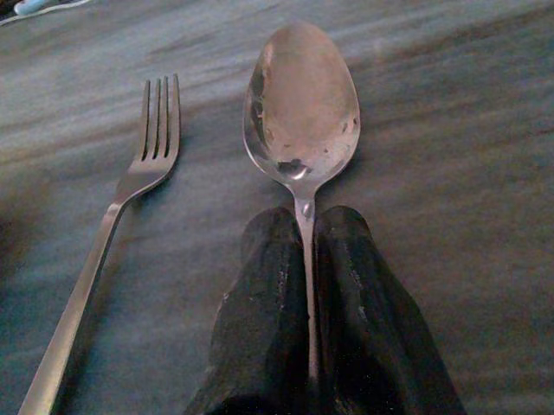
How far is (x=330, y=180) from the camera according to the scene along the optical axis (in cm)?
12.0

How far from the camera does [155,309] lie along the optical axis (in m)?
0.100

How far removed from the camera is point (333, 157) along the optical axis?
120mm

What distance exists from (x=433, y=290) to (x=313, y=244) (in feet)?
0.111

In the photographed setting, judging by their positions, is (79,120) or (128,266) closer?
(128,266)

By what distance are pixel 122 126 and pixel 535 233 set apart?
0.165 m

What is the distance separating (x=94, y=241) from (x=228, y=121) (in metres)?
0.067

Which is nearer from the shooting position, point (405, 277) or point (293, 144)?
point (405, 277)

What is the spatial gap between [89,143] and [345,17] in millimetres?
136

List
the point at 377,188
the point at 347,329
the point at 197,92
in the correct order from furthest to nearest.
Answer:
the point at 197,92, the point at 377,188, the point at 347,329

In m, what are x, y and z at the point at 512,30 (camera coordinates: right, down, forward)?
(0.087, -0.064, 0.129)

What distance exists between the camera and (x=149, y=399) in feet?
0.277

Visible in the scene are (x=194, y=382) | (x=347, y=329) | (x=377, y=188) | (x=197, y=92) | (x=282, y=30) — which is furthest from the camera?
(x=197, y=92)

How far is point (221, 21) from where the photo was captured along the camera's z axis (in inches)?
8.30

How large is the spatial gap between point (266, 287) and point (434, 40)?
12.6cm

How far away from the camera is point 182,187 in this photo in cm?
12.8

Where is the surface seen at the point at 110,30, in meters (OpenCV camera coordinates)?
(-0.127, -0.132, 0.268)

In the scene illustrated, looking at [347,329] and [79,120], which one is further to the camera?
[79,120]

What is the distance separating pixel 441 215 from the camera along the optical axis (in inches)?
3.77

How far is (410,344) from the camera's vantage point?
0.200 feet

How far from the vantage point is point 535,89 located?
0.366ft

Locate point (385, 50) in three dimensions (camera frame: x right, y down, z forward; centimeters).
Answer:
(4.4, -6.1, 14.1)
